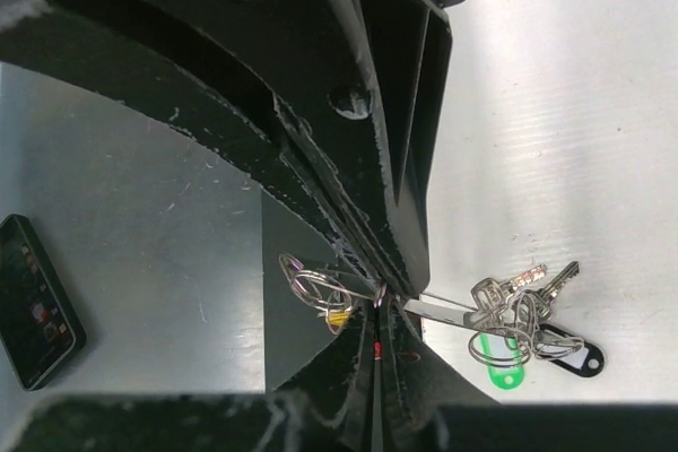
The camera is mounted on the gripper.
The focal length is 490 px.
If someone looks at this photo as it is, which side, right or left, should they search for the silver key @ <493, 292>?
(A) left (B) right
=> (B)
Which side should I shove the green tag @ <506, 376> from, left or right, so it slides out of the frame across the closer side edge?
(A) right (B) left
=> (B)
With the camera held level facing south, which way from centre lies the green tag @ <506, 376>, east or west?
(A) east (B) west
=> (B)
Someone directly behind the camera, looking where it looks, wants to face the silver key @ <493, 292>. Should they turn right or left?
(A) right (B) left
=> (A)
